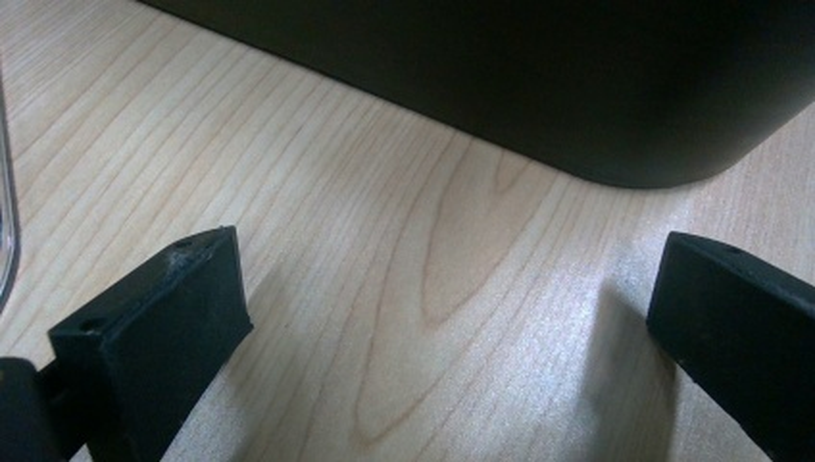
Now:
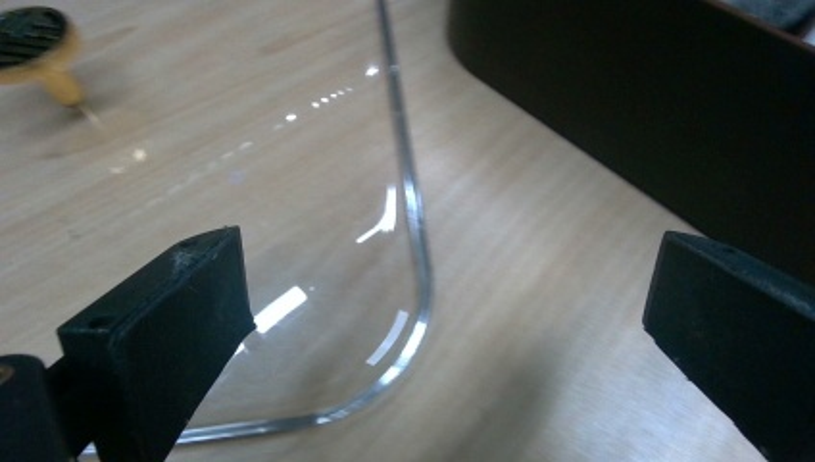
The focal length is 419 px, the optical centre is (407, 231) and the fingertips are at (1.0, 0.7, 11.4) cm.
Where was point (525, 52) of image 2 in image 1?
out of view
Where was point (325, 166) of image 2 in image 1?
out of view
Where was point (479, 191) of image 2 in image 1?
[95, 114]
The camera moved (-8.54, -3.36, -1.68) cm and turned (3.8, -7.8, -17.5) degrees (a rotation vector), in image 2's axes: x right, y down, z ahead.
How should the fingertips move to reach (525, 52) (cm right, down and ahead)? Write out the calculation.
Same point in image 1: out of view, so can't triangulate
Depth ≈ 15.0 cm
Right of the camera = (x - centre x) × depth / focal length = (525 - 407) × 15.0 / 419 = 4.2 cm
Down from the camera = (y - centre y) × depth / focal length = (52 - 231) × 15.0 / 419 = -6.4 cm
From the fingertips = (right, down, depth) - fingertips = (4.2, -6.4, 15.0) - (1.0, 0.7, 11.4) = (3.2, -7.1, 3.6) cm
Is that point where the fingertips would close? no
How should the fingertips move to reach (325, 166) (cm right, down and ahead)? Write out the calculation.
Same point in image 1: out of view, so can't triangulate
Depth ≈ 15.3 cm
Right of the camera = (x - centre x) × depth / focal length = (325 - 407) × 15.3 / 419 = -3.0 cm
Down from the camera = (y - centre y) × depth / focal length = (166 - 231) × 15.3 / 419 = -2.4 cm
From the fingertips = (right, down, depth) - fingertips = (-3.0, -2.4, 15.3) - (1.0, 0.7, 11.4) = (-4.0, -3.1, 3.9) cm
Is that point where the fingertips would close? no
